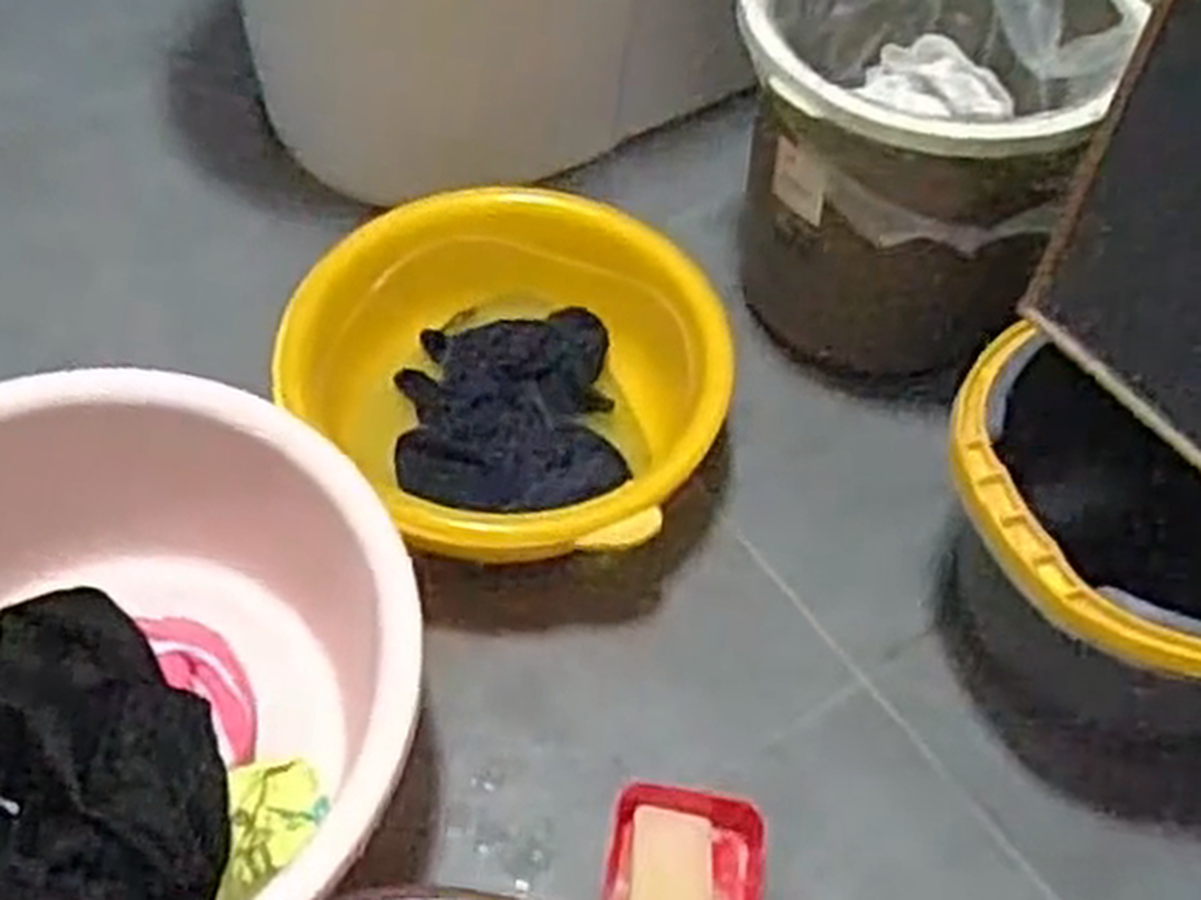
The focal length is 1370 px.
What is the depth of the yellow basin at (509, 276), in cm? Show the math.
Endpoints: (269, 374), (737, 374)
Real size ≈ 32.3 cm
Size in the image = 737 − 269 = 468 px
Distance from the camera = focal length × real size / size in the image = 1370 × 32.3 / 468 = 94.6 cm
